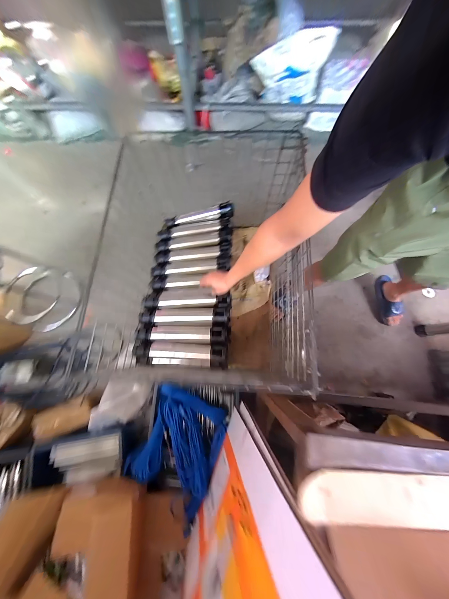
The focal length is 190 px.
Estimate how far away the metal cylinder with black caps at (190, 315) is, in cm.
75.9
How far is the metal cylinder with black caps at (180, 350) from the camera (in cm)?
73.2
